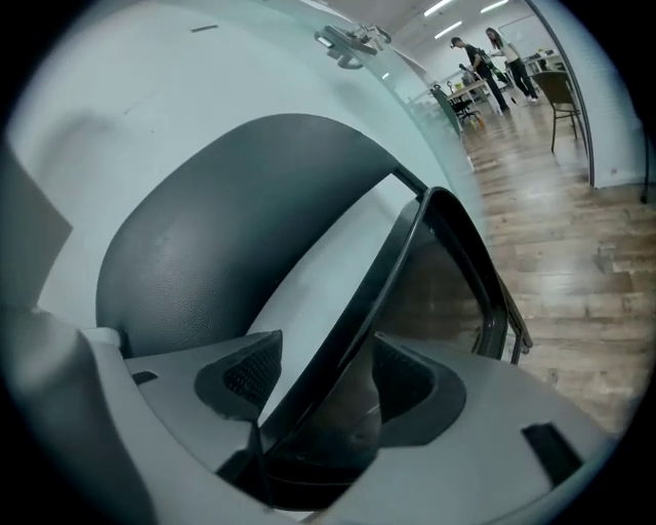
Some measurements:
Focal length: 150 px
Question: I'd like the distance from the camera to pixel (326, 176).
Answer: It's about 6.6 inches away.

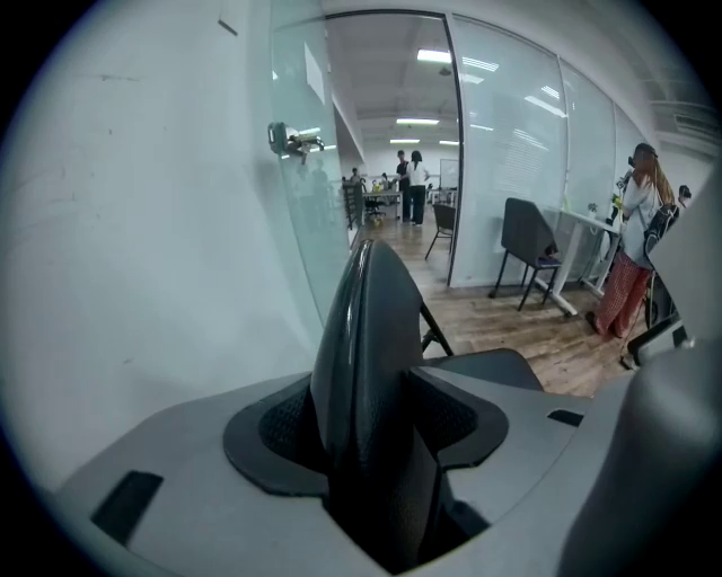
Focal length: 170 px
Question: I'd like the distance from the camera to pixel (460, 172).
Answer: It's about 39.8 inches away.

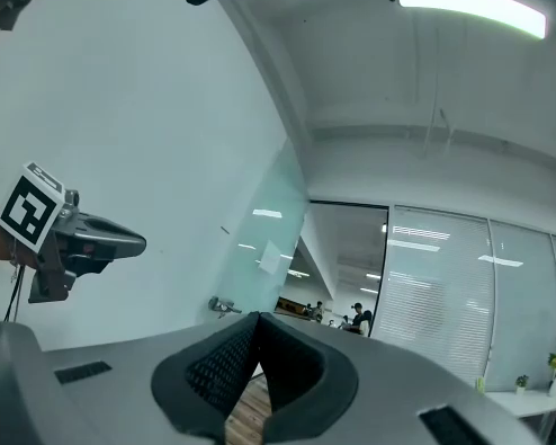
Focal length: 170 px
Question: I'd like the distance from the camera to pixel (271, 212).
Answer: It's about 51.9 inches away.

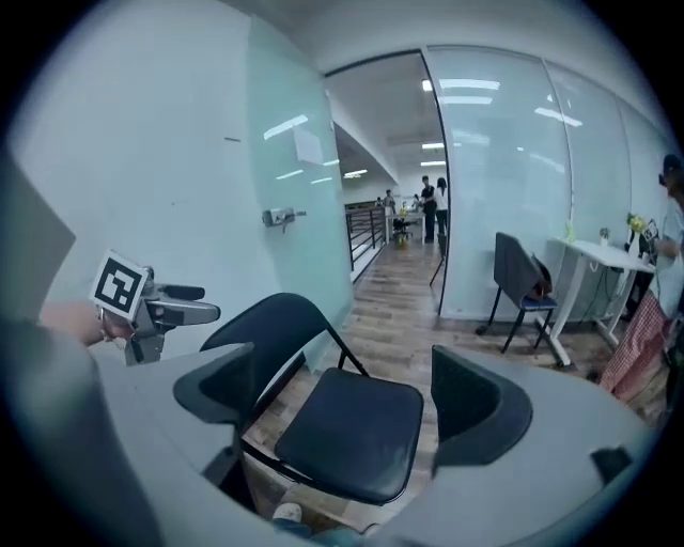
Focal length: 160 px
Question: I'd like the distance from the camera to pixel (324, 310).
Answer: It's about 47.5 inches away.

